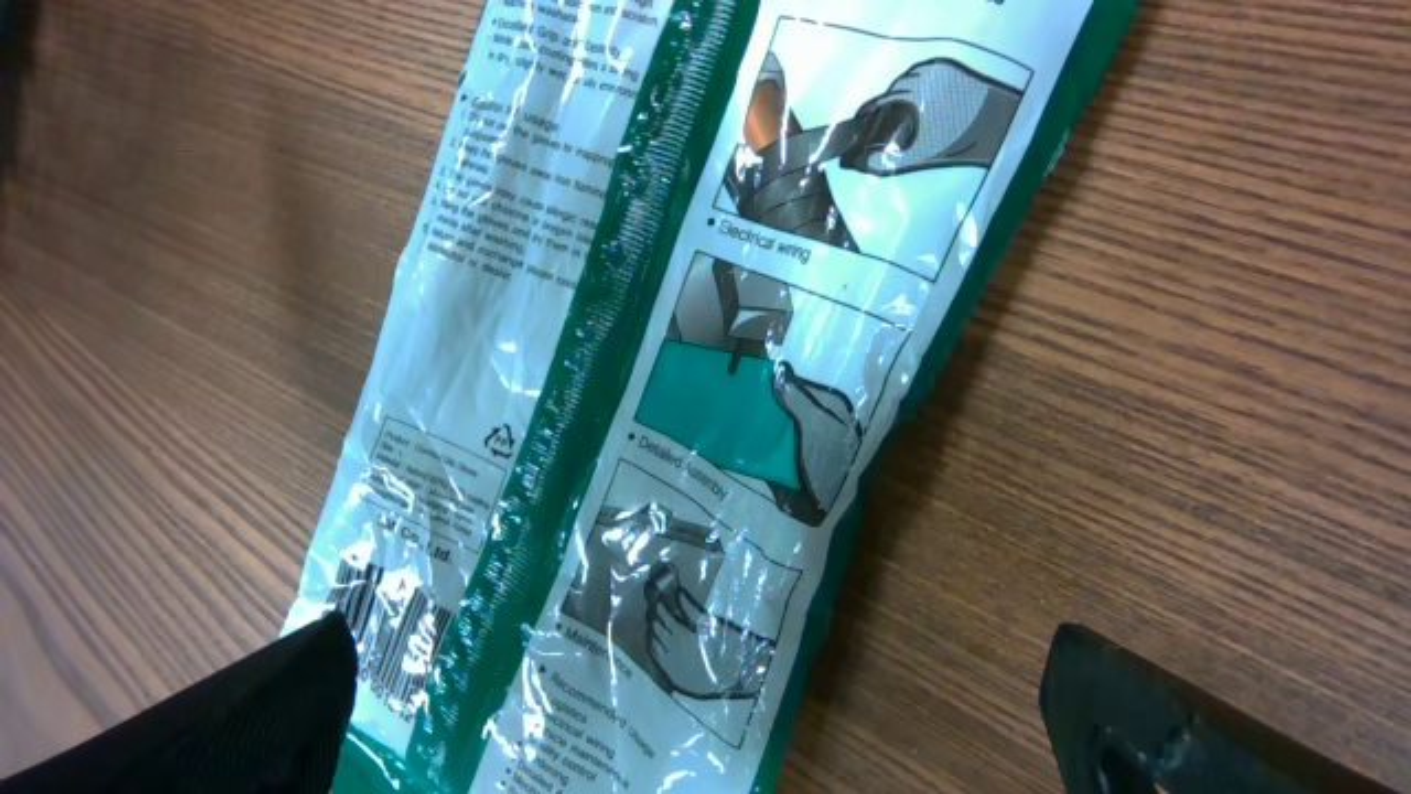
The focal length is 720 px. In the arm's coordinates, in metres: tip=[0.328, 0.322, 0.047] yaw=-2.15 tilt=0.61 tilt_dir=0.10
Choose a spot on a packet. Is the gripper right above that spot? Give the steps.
Packet: at (737, 179)
Spot straight below the gripper: (786, 593)
Gap right in the picture ≈ -0.011 m
Gap up in the picture ≈ 0.079 m
Picture right, in the arm's axes = (cos(yaw), sin(yaw)) = (cos(-2.15), sin(-2.15)) = (-0.547, -0.837)
Picture up, in the arm's axes = (-sin(yaw), cos(yaw)) = (0.837, -0.547)
Move = gap right × picture right + gap up × picture up = -0.011 × (-0.547, -0.837) + 0.079 × (0.837, -0.547) = (0.072, -0.034) m
New position = tip + move = (0.328, 0.322) + (0.072, -0.034) = (0.400, 0.288) m
Distance to move = √(0.072² + (-0.034)²) = 0.080 m
Lined up (within 0.02 m)? 0.080 ≥ 0.02, so no
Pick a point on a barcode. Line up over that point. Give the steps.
Barcode: at (400, 625)
Spot straight below the gripper: (786, 593)
Gap right in the picture ≈ -0.100 m
Gap up in the picture ≈ -0.019 m
Picture right, in the arm's axes = (cos(yaw), sin(yaw)) = (cos(-2.15), sin(-2.15)) = (-0.547, -0.837)
Picture up, in the arm's axes = (-sin(yaw), cos(yaw)) = (0.837, -0.547)
Move = gap right × picture right + gap up × picture up = -0.100 × (-0.547, -0.837) + (-0.019) × (0.837, -0.547) = (0.039, 0.094) m
New position = tip + move = (0.328, 0.322) + (0.039, 0.094) = (0.367, 0.416) m
Distance to move = √(0.039² + 0.094²) = 0.102 m
Lined up already (within 0.02 m)? 0.102 ≥ 0.02, so no
